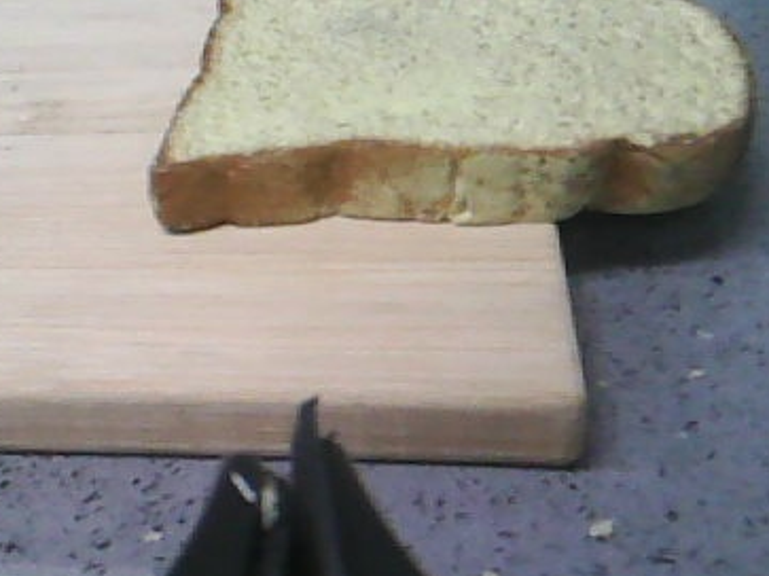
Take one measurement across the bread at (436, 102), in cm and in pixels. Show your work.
True size: about 13.8 cm
Endpoints: (179, 108), (751, 96)
Size in pixels = sqrt((751 - 179)^2 + (108 - 96)^2) = 572 px
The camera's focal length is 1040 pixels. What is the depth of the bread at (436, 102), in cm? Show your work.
Distance = focal length * true size / size in pixels = 1040 * 13.8 / 572 = 25.1 cm
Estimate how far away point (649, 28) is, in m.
0.287
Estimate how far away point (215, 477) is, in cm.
20.1
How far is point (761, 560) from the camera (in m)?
0.175
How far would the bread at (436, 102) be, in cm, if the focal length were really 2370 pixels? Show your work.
Distance = focal length * true size / size in pixels = 2370 * 13.8 / 572 = 57.2 cm
